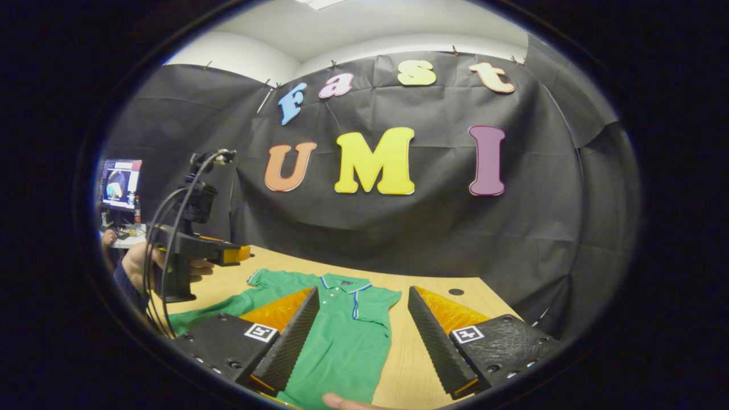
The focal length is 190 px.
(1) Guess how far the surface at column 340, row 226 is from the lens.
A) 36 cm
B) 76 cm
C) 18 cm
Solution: B) 76 cm
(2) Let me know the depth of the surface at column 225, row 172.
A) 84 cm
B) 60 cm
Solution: A) 84 cm
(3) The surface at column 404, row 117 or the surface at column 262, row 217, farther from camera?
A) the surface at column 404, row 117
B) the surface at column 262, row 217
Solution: B) the surface at column 262, row 217
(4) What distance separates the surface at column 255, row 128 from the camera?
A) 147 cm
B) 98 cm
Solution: B) 98 cm
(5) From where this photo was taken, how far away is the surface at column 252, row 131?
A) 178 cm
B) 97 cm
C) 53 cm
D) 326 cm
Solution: B) 97 cm
